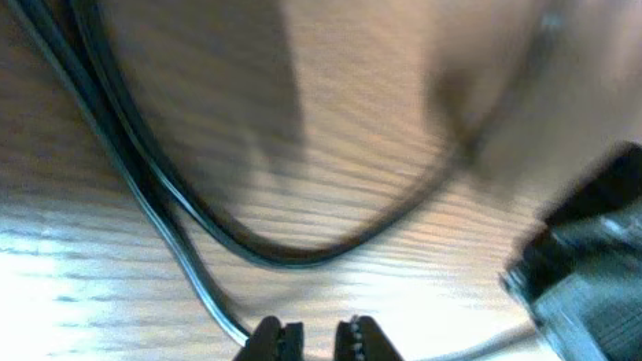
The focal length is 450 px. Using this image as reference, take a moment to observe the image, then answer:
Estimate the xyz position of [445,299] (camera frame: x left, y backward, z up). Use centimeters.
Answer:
(-6.3, -22.5, -6.0)

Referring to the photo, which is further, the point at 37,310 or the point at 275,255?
the point at 275,255

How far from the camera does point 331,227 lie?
136mm

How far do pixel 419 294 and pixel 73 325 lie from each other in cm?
14.5

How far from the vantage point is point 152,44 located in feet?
0.26

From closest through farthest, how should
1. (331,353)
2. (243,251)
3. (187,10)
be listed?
1. (187,10)
2. (243,251)
3. (331,353)

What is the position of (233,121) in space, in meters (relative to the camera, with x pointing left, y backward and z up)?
(0.019, -0.097, 0.013)

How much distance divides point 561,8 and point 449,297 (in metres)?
0.14

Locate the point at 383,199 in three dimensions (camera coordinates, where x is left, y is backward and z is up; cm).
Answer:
(-2.1, -14.8, -0.6)

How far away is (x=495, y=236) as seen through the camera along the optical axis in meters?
0.23

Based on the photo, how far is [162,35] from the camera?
0.08m

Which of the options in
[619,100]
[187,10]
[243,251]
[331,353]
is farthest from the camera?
[619,100]

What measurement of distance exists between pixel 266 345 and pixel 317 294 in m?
0.07

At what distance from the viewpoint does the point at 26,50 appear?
0.222ft

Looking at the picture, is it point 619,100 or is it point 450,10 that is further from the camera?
point 619,100

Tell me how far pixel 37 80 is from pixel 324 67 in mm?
59

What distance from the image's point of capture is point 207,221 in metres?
0.10

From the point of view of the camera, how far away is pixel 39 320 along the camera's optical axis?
0.294ft

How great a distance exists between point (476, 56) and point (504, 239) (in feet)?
0.42

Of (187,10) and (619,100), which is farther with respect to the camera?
(619,100)

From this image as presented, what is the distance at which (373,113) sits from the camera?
0.12 meters

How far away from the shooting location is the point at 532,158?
211 millimetres

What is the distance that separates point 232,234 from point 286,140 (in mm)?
27
